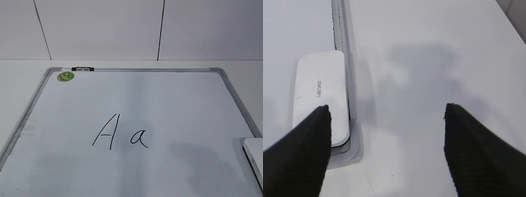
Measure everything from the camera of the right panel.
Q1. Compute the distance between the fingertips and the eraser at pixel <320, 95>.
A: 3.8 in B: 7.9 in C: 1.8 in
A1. B

